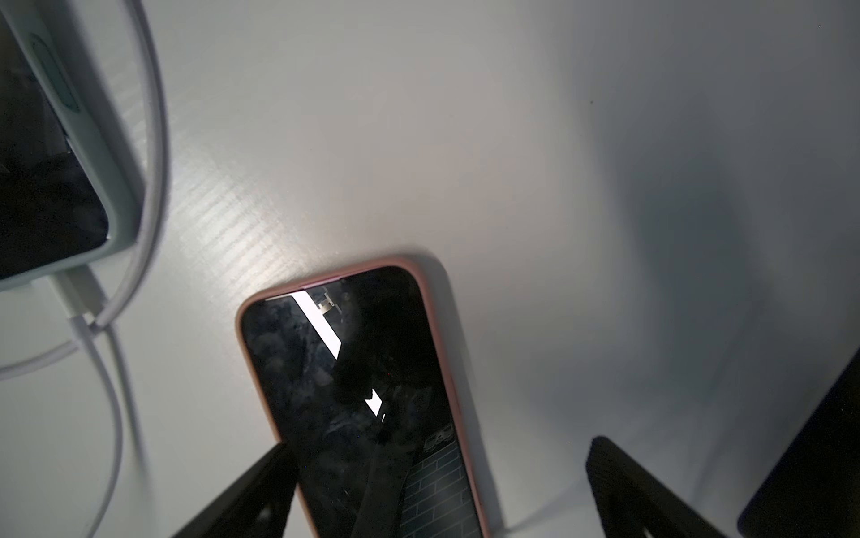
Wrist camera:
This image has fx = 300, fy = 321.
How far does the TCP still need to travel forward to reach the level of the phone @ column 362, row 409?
About 2.5 centimetres along the axis.

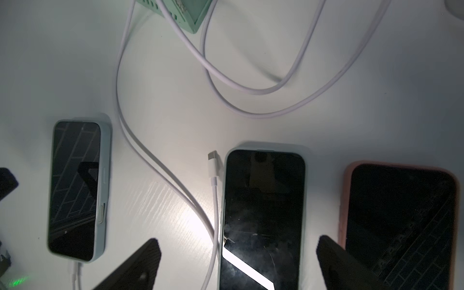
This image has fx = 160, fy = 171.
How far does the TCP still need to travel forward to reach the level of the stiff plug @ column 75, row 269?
About 5.0 centimetres along the axis.

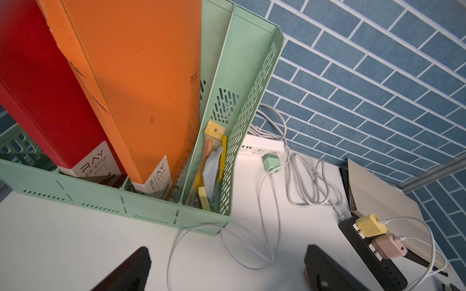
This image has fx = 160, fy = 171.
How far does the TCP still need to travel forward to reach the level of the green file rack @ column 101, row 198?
About 12.5 centimetres along the axis.

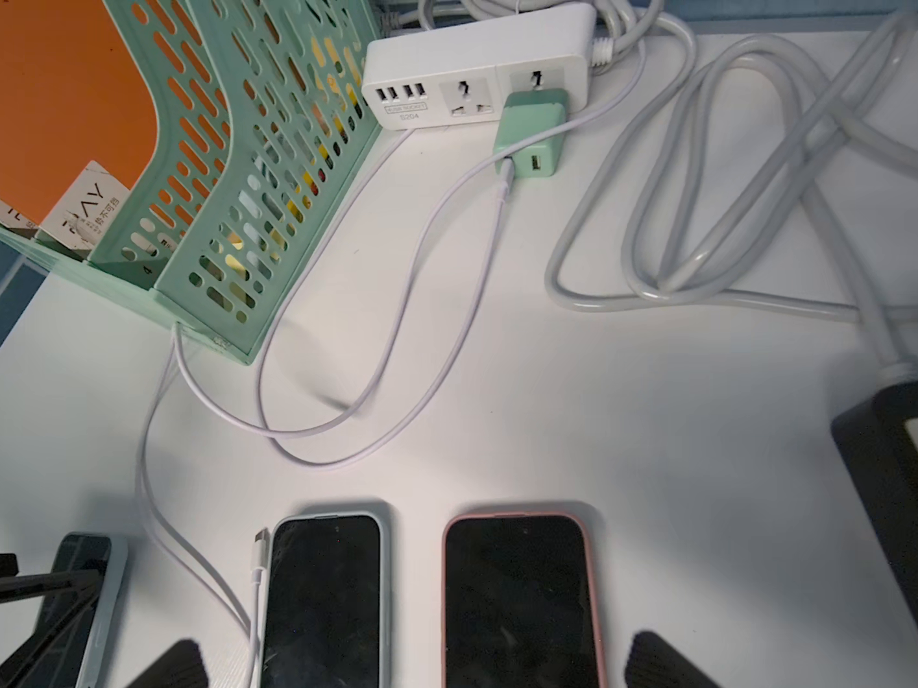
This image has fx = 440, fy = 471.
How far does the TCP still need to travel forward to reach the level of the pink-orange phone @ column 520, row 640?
About 7.8 centimetres along the axis.

